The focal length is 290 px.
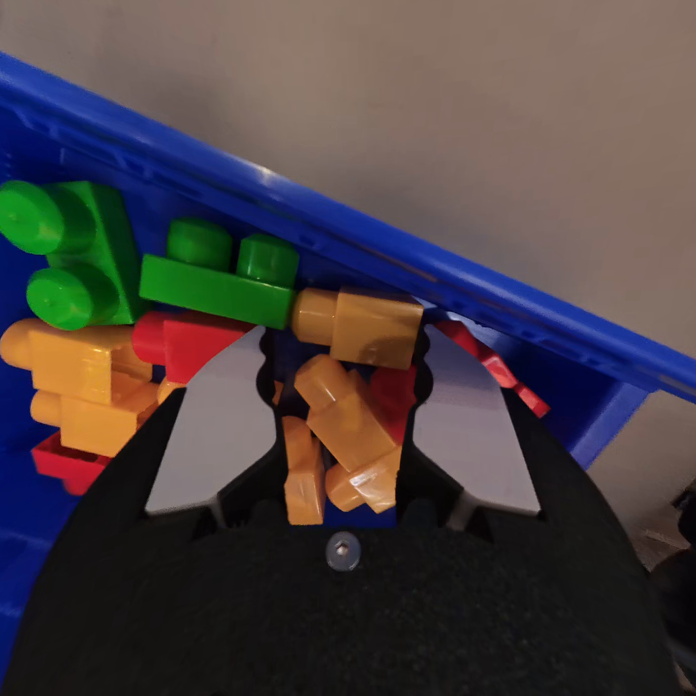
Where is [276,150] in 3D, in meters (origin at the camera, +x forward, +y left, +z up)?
(0.139, 0.034, 0.094)

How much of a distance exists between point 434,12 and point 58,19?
0.159m

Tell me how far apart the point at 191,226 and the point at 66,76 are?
0.092 metres

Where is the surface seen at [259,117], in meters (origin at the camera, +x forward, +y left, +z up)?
(0.135, 0.041, 0.106)

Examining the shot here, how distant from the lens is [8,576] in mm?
139

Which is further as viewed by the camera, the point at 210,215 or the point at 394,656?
the point at 210,215

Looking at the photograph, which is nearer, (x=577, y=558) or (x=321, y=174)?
(x=577, y=558)

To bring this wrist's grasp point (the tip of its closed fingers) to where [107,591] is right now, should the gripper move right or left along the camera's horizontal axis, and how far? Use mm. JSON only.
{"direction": "left", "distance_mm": 38}

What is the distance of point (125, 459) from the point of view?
2.69 inches

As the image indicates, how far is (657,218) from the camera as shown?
0.478 feet

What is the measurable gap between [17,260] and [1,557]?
145 millimetres

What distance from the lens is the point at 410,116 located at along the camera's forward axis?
5.28 inches

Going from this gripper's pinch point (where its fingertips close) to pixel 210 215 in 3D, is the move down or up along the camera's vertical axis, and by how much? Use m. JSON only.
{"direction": "up", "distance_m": 0.056}

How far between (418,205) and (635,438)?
0.201 meters

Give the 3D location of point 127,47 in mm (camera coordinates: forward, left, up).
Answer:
(127, 96, 131)

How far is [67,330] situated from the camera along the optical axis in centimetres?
13.9

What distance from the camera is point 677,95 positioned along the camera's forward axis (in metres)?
0.130

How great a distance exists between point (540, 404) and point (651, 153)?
0.420 feet

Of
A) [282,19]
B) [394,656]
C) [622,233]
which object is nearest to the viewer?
[394,656]

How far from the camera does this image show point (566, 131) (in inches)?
5.31

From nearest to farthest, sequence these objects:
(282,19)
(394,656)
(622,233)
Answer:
1. (394,656)
2. (282,19)
3. (622,233)

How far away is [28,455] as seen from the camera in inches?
6.92

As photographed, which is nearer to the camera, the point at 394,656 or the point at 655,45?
the point at 394,656

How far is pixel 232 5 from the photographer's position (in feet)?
0.401

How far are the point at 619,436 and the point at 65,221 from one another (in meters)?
0.316

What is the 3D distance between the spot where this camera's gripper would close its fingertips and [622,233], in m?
0.149

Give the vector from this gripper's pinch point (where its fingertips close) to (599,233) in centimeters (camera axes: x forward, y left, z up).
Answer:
(0.6, -12.9, 4.8)
